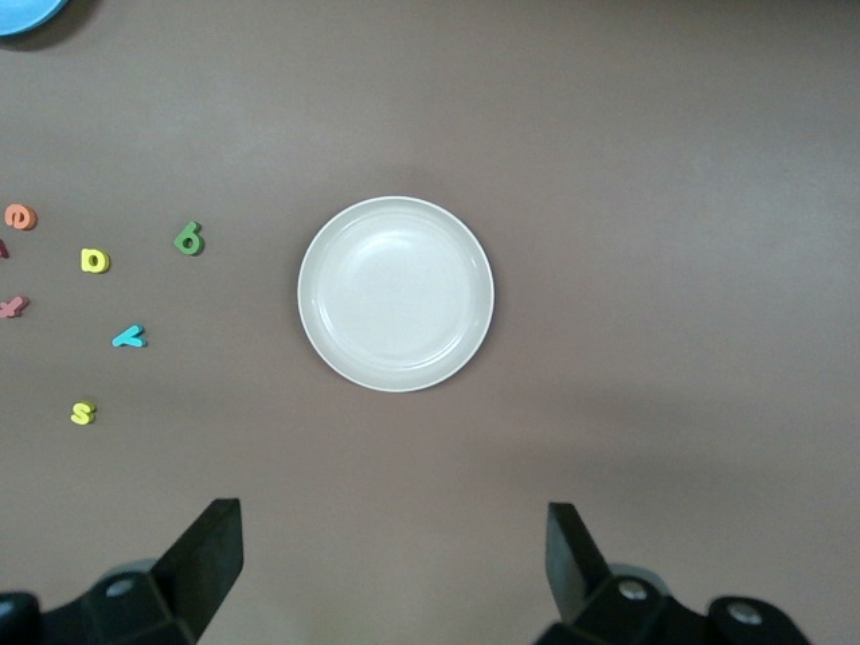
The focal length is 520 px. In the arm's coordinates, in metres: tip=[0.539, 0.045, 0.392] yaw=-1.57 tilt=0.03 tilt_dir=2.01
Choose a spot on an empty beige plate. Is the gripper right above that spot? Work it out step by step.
Empty beige plate: at (395, 294)
Spot straight below the gripper: (430, 333)
Gap right in the picture ≈ -0.035 m
Gap up in the picture ≈ 0.041 m
Picture right, in the arm's axes = (cos(yaw), sin(yaw)) = (cos(-1.57), sin(-1.57)) = (0.001, -1.000)
Picture up, in the arm's axes = (-sin(yaw), cos(yaw)) = (1.000, 0.001)
Move = gap right × picture right + gap up × picture up = -0.035 × (0.001, -1.000) + 0.041 × (1.000, 0.001) = (0.041, 0.035) m
Goal = tip + move = (0.539, 0.045) + (0.041, 0.035) = (0.580, 0.080) m
Length of the move = √(0.041² + 0.035²) = 0.054 m
Lined up (within 0.02 m)? 0.054 ≥ 0.02, so no
